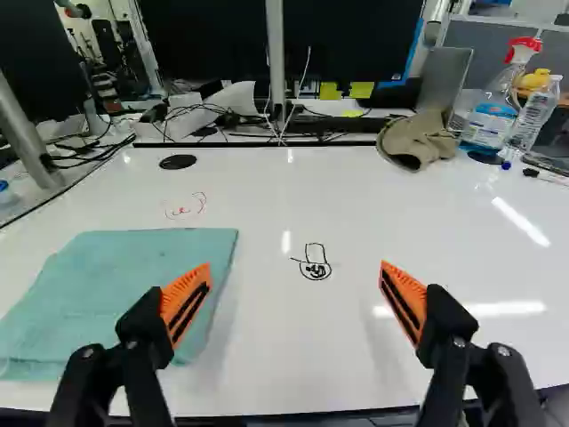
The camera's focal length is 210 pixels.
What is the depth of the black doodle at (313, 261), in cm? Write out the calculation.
True span ≈ 5.4 cm
Endpoints: (305, 249), (326, 279)
Span in the image = √((326 − 305)² + (279 − 249)²) = 37 px
Distance = focal length × true span / span in the image = 210 × 5.4 / 37 = 30.6 cm
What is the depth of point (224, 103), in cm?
76.4
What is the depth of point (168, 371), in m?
0.197
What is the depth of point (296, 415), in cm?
17.5
